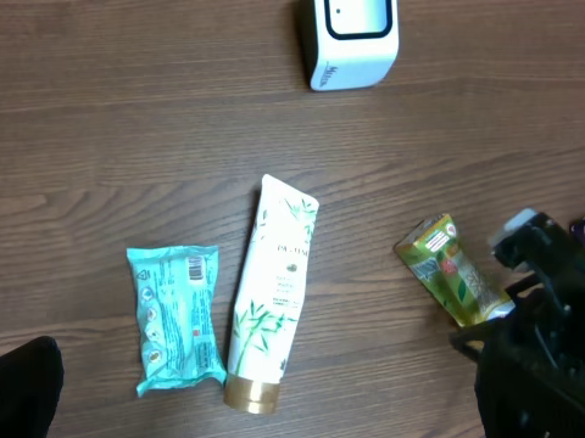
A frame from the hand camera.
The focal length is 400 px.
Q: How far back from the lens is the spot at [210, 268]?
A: 0.37 m
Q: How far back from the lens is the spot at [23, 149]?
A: 0.36 m
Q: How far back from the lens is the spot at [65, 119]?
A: 0.38 m
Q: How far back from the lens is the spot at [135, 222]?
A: 0.38 m
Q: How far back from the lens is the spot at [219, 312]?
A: 0.38 m
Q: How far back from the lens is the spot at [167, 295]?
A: 0.35 m
